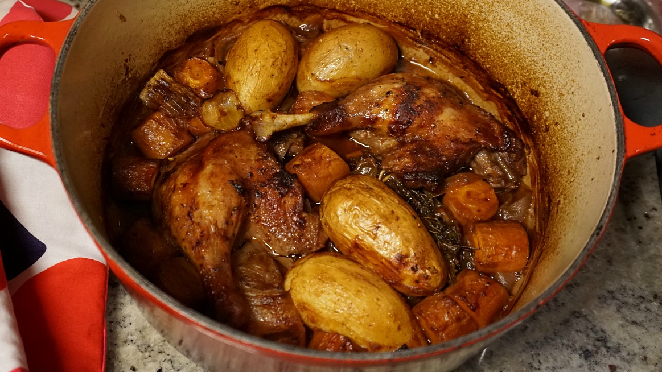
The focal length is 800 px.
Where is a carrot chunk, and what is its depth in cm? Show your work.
Position in the image: (479, 296)
Opposite edges: (456, 281), (502, 311)
Size in the image = √((502 - 456)² + (311 - 281)²) = 55 px
Actual size ≈ 2.9 cm
Distance from the camera = focal length × actual size / size in the image = 800 × 2.9 / 55 = 42.2 cm
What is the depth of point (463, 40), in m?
0.511
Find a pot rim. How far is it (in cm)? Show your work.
Position in the image: (298, 351)
Opposite edges: (53, 125), (602, 234)
Size in the image = √((602 - 53)² + (234 - 125)²) = 560 px
Actual size ≈ 22.6 cm
Distance from the camera = focal length × actual size / size in the image = 800 × 22.6 / 560 = 32.3 cm
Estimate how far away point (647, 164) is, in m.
0.515
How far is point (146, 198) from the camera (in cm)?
44.3
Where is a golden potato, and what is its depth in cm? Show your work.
Position in the image: (350, 302)
Opposite edges: (290, 269), (424, 343)
Size in the image = √((424 - 290)² + (343 - 269)²) = 153 px
Actual size ≈ 7.3 cm
Distance from the camera = focal length × actual size / size in the image = 800 × 7.3 / 153 = 38.2 cm
